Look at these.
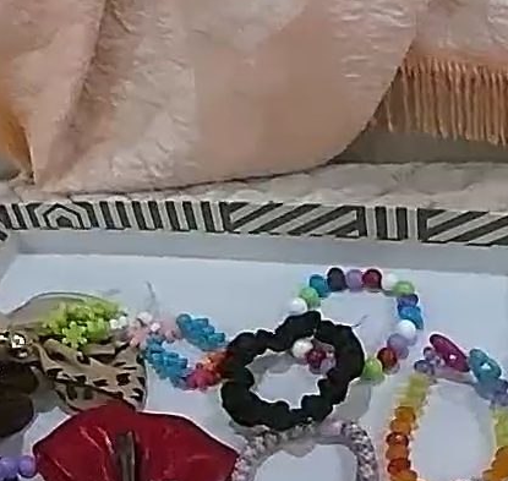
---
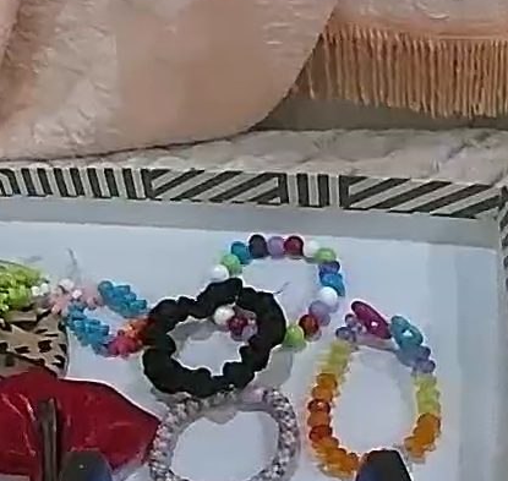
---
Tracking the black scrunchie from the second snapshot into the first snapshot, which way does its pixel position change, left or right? right
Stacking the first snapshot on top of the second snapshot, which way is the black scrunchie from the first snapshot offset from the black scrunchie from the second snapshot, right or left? right
